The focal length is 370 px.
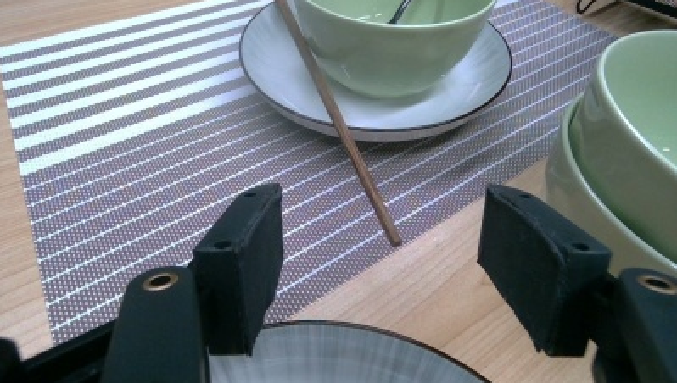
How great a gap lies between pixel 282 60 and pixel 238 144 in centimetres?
7.9

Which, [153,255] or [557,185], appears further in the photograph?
[153,255]

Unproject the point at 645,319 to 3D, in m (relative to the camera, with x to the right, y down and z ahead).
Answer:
(0.045, 0.019, 0.053)

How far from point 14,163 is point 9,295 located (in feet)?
0.287

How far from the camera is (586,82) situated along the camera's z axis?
0.278 m

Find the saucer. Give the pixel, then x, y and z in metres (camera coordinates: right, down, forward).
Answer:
(284,75), at (-0.038, -0.081, 0.256)

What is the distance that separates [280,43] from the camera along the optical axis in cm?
27.0

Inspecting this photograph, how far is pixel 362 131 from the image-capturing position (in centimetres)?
19.2

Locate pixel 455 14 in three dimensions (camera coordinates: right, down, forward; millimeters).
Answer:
(80, -121, 247)

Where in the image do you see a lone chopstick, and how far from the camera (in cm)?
[333, 114], 18.9 cm

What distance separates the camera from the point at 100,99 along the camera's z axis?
9.86 inches

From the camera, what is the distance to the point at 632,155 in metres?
0.110

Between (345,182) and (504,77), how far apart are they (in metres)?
0.119

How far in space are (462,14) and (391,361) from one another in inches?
8.72

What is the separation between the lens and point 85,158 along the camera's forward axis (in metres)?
0.217

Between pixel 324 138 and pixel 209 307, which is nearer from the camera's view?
pixel 209 307

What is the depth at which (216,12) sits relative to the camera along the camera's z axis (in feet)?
1.076

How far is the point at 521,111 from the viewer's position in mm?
254

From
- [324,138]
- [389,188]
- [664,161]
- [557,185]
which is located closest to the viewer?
[664,161]

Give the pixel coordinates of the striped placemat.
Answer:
(114, 165)

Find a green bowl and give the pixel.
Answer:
(394, 38)
